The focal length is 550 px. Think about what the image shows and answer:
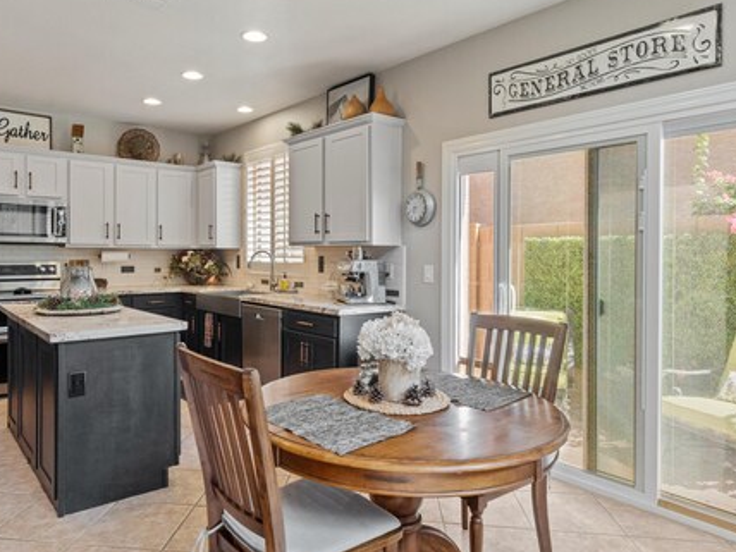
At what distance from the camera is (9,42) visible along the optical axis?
139 inches

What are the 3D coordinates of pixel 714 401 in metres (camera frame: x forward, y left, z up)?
(2.86, -1.66, -0.61)

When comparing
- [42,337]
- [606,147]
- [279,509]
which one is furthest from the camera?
[606,147]

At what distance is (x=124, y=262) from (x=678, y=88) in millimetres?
5233

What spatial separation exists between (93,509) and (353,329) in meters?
2.00

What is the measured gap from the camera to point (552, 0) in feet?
10.7

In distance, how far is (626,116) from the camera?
3.02 meters

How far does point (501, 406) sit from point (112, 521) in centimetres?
194

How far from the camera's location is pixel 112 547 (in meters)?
2.29

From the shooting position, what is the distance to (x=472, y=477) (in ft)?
4.84

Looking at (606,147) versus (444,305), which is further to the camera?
(444,305)

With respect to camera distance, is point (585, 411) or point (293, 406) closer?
point (293, 406)

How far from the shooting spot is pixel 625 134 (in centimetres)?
305

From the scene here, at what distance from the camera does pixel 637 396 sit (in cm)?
305

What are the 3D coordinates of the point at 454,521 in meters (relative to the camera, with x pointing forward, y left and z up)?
(2.72, -0.41, -1.21)

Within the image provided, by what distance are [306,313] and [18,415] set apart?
82.0 inches

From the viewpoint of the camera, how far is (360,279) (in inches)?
163

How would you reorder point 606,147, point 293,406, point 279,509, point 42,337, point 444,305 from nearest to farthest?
1. point 279,509
2. point 293,406
3. point 42,337
4. point 606,147
5. point 444,305

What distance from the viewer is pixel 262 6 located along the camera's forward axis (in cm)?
320

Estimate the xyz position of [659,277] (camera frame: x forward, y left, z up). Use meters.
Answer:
(2.94, -1.45, -0.01)

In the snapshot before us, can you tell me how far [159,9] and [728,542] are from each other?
160 inches

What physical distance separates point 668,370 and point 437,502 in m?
1.36
